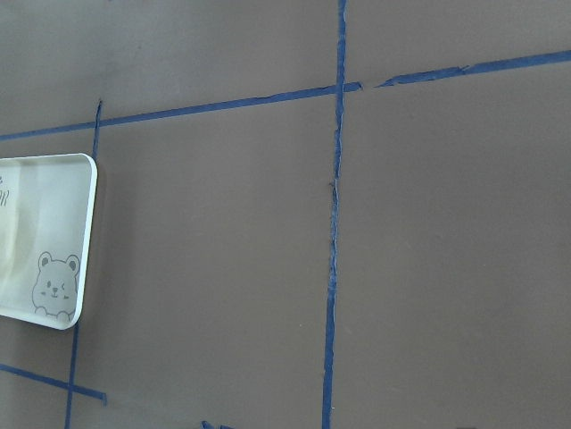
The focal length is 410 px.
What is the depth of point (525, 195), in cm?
37.2
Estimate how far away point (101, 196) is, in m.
0.623
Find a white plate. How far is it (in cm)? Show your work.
Position in the image: (46, 191)
Edges: (48, 155), (48, 325)
Span in the image = 325 - 155 = 170 px
Physical span ≈ 27.2 cm
Distance = focal length × physical span / span in the image = 410 × 27.2 / 170 = 65.6 cm
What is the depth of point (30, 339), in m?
0.656
